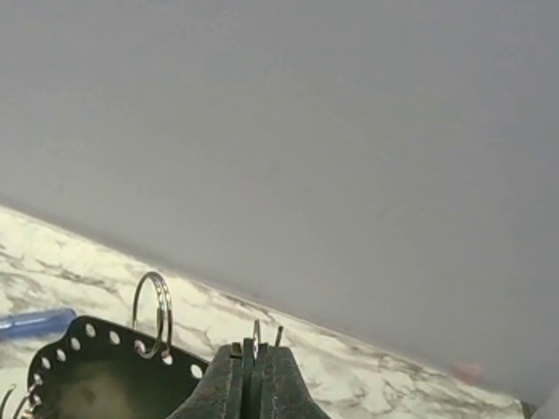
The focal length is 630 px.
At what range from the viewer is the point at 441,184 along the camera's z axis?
701 mm

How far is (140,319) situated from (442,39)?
438 mm

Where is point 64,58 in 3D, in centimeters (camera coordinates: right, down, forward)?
(-23.9, -16.7, 72.2)

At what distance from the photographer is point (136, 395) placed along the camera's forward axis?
0.565ft

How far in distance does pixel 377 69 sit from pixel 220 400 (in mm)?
600

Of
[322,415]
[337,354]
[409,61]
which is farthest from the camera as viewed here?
[337,354]

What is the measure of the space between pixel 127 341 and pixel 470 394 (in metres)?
0.687

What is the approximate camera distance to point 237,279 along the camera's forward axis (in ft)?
2.625

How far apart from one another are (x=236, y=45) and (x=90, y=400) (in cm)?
55.1

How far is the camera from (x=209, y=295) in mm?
781

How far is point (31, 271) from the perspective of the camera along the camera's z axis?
717mm

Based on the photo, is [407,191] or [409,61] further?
[407,191]

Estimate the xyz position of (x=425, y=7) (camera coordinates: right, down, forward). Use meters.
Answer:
(0.142, -0.196, 0.633)

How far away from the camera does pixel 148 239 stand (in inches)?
31.51

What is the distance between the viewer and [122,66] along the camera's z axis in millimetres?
714

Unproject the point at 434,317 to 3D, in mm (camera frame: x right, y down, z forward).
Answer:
(194, 135, 771)

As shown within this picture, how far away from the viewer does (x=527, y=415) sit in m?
0.779

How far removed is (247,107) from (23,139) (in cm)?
28.4

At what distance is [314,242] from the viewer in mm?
758

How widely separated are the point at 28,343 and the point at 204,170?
274 millimetres

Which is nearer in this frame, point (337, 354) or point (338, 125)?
point (338, 125)

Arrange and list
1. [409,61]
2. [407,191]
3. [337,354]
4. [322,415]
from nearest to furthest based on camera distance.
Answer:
[322,415]
[409,61]
[407,191]
[337,354]
